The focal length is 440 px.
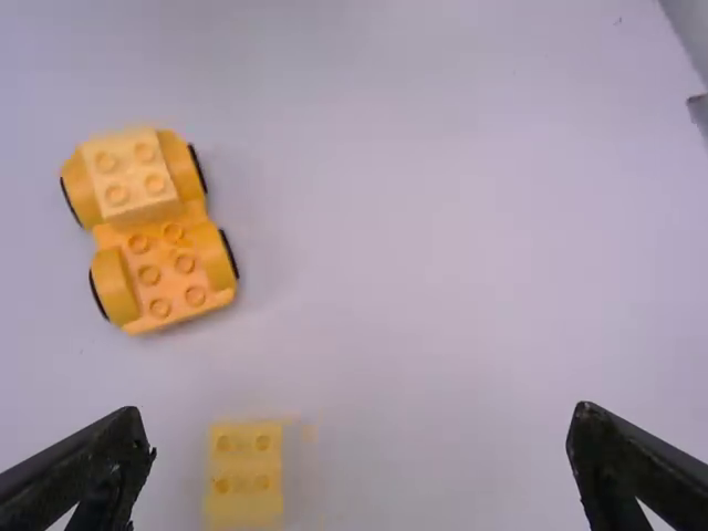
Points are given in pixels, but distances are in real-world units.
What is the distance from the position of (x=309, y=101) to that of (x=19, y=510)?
0.242 m

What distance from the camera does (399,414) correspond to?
22.3 cm

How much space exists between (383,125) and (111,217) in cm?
16.2

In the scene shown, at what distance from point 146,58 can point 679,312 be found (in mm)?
364

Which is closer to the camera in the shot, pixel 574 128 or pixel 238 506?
pixel 238 506

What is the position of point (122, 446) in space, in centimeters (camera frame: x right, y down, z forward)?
(-4.7, 3.5, 8.6)

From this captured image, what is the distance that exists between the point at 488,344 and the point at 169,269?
0.562 feet

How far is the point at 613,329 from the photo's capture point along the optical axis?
265mm

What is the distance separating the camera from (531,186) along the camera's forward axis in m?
0.281

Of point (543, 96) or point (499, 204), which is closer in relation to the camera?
point (499, 204)

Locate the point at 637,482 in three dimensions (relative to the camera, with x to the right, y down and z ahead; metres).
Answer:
(0.047, 0.036, 0.072)

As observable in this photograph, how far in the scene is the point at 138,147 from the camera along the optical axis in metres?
0.190

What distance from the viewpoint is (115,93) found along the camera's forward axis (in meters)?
0.235

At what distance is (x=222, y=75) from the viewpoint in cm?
25.3

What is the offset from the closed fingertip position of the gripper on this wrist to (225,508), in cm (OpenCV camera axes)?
(-5.4, 6.3, 8.3)

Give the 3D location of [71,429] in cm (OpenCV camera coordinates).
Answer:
(-12.5, 7.0, 18.9)

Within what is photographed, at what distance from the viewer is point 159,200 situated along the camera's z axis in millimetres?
187

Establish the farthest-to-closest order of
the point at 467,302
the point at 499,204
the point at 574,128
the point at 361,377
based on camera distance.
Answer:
1. the point at 574,128
2. the point at 499,204
3. the point at 467,302
4. the point at 361,377

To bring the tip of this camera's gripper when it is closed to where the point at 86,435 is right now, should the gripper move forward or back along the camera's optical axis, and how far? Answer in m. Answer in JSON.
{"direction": "back", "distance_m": 0.017}

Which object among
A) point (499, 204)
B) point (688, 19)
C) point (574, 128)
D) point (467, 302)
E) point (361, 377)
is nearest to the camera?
point (361, 377)

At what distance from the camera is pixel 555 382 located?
24.7 centimetres

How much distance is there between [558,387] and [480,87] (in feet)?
0.654

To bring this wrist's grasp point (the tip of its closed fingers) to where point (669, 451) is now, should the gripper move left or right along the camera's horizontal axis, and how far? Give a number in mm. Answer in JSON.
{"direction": "right", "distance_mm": 50}

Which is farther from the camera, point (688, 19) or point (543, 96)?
point (688, 19)

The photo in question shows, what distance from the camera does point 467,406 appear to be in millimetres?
232

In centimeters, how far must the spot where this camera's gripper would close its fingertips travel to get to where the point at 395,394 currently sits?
13.5

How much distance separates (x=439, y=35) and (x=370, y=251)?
6.64 inches
